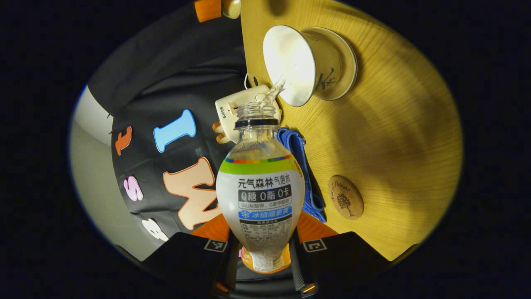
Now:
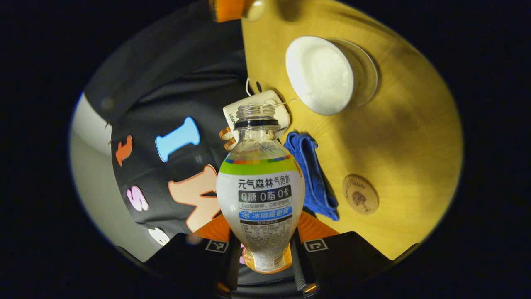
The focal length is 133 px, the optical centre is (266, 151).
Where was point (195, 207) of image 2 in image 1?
[187, 198]
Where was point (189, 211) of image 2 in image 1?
[181, 202]
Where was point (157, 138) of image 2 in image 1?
[156, 129]
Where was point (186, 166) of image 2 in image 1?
[180, 158]
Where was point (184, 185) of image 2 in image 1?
[178, 176]
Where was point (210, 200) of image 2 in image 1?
[202, 192]
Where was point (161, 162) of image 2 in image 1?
[158, 153]
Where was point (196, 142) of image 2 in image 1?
[192, 134]
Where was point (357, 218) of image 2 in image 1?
[342, 221]
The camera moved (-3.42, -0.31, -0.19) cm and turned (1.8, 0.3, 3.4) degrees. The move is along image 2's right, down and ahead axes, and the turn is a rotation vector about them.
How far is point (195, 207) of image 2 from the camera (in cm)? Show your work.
Match in image 1: (187, 198)
Lens distortion: too large to triangulate
Depth ~ 56.3 cm
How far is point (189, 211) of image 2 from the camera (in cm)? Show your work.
Match in image 1: (181, 202)
Lens distortion: too large to triangulate
Depth ~ 55.6 cm
